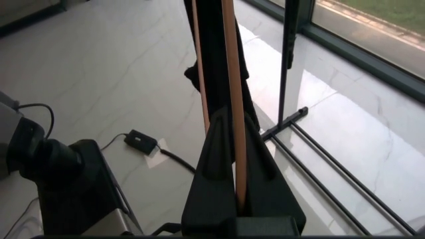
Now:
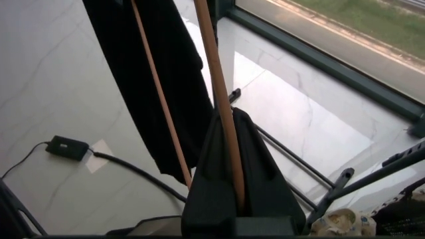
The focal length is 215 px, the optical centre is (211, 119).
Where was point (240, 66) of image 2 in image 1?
[308, 84]
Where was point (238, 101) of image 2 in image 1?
[304, 120]
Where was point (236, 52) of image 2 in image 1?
[305, 69]
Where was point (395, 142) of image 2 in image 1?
out of view
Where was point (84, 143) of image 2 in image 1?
[153, 139]
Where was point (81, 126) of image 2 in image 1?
[153, 124]
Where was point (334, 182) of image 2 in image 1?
[416, 229]
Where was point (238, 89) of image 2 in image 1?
[306, 108]
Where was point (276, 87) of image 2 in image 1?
[349, 110]
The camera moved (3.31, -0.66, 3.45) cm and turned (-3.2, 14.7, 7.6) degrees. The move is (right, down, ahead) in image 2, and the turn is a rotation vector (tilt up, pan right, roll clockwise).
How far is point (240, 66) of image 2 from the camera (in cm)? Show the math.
In image 1: (308, 84)
Lens distortion: small
Without the rotation = (308, 84) rotated by (3.2, -14.7, -7.6) degrees = (242, 66)
Parallax in x = 242 - 240 = 2 px, too small to triangulate
Depth ≈ 138.5 cm
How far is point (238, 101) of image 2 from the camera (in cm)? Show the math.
In image 1: (304, 120)
Lens distortion: small
Without the rotation = (304, 120) rotated by (3.2, -14.7, -7.6) degrees = (243, 100)
Parallax in x = 243 - 238 = 5 px, too small to triangulate
Depth ≈ 126.0 cm
